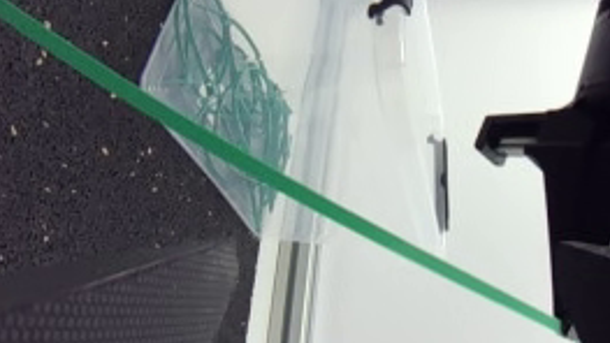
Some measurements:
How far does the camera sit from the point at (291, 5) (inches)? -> 12.3in
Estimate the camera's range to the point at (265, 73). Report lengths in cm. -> 30.1cm
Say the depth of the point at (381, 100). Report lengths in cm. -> 26.2cm
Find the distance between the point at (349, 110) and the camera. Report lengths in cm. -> 30.3cm
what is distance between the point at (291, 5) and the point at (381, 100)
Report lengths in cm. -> 9.6cm
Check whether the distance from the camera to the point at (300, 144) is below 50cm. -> yep
